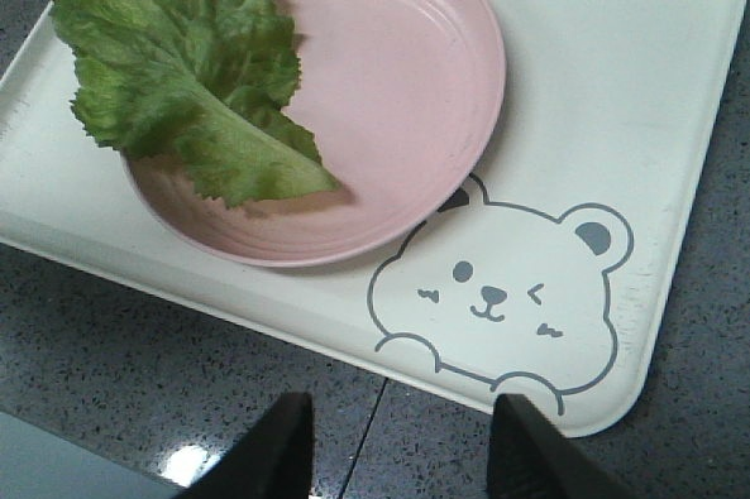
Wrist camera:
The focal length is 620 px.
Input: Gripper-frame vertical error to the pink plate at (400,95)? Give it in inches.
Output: 1.8 in up
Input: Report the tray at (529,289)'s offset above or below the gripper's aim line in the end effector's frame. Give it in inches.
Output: 1.3 in down
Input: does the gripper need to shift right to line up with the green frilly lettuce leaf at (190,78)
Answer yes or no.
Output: no
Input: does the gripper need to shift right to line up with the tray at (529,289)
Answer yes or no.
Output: yes
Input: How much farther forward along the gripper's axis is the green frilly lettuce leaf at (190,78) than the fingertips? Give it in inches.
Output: 8.9 in
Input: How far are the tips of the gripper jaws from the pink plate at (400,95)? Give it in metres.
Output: 0.240 m
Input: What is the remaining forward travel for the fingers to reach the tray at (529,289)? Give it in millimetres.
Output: 159 mm
